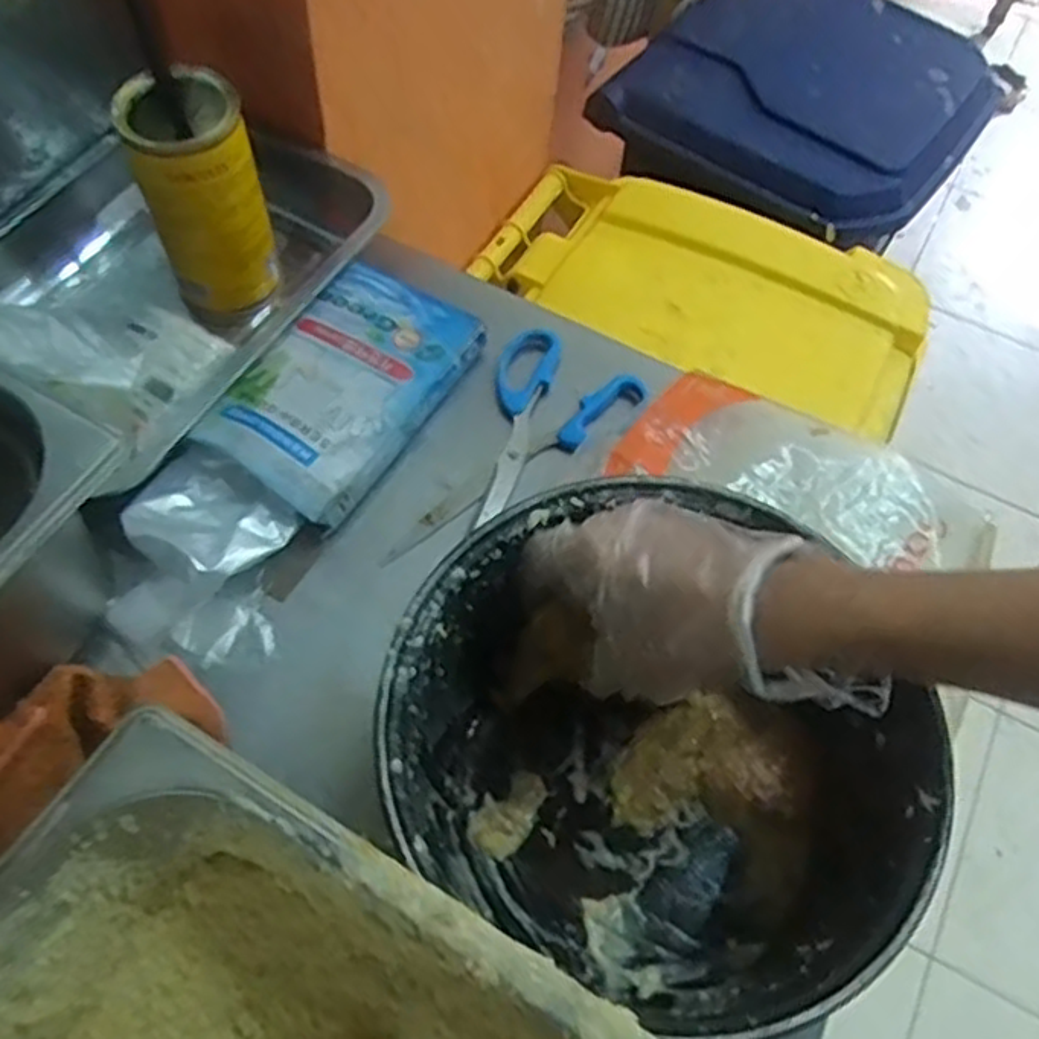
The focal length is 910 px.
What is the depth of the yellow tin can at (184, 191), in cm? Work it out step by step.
Edge pixels: (143, 72), (237, 318)
Actual span ≈ 17.0 cm
Span in pixels = √((237 − 143)² + (318 − 72)²) = 263 px
Depth = focal length × actual span ÷ span in pixels = 910 × 17.0 ÷ 263 = 58.8 cm
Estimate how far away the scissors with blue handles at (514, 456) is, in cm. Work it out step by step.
Edge pixels: (383, 563), (631, 374)
Actual span ≈ 20.1 cm
Span in pixels = √((631 − 383)² + (563 − 374)²) = 312 px
Depth = focal length × actual span ÷ span in pixels = 910 × 20.1 ÷ 312 = 58.6 cm
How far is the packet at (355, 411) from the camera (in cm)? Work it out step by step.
Edge pixels: (423, 292), (264, 487)
Actual span ≈ 16.0 cm
Span in pixels = √((423 − 264)² + (487 − 292)²) = 252 px
Depth = focal length × actual span ÷ span in pixels = 910 × 16.0 ÷ 252 = 57.8 cm
